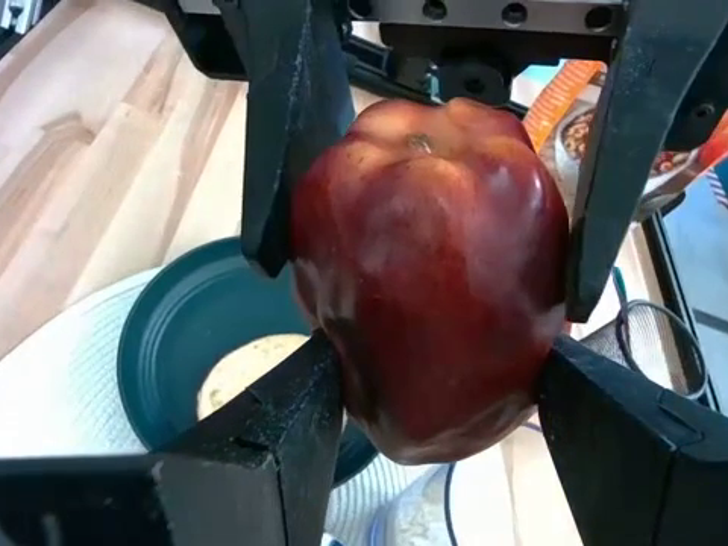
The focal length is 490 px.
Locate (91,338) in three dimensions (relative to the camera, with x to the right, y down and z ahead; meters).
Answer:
(-0.182, 0.044, 0.349)

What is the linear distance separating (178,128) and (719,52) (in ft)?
1.50

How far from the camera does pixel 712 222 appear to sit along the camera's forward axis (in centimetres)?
231.4

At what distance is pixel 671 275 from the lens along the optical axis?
577 millimetres

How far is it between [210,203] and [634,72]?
0.40 meters

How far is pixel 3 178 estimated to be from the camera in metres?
0.40

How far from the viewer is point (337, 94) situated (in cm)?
12.8

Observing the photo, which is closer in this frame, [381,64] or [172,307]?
[172,307]

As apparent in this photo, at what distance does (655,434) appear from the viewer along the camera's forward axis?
0.203 feet

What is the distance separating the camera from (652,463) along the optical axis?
0.06m

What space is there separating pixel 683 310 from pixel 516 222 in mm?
588

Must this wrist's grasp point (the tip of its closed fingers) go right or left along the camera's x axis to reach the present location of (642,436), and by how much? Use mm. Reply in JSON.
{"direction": "right", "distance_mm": 17}

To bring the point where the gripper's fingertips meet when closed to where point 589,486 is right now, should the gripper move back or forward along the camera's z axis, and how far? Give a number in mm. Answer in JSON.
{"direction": "back", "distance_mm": 28}

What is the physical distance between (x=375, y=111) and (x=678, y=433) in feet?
0.24

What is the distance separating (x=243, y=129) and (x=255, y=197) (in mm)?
434

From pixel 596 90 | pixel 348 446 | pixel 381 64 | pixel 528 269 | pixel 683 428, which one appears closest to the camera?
pixel 683 428

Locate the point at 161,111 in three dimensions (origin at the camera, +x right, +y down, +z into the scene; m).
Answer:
(-0.188, -0.151, 0.482)

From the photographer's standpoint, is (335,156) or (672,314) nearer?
(335,156)

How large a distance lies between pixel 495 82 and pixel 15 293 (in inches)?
13.79

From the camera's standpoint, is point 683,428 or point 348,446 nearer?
point 683,428

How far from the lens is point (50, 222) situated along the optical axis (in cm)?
38.8

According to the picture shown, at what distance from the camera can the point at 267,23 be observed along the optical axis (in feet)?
0.36

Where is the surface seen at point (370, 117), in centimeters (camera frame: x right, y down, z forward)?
(0.2, -3.0, 9.6)

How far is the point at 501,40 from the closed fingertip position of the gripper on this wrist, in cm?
8.7

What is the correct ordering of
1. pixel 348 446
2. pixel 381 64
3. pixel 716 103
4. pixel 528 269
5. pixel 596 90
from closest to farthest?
pixel 528 269 < pixel 716 103 < pixel 348 446 < pixel 596 90 < pixel 381 64

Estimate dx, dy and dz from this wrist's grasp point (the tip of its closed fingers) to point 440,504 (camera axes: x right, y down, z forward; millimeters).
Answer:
(25, 118, 180)

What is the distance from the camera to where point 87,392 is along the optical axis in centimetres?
33.1
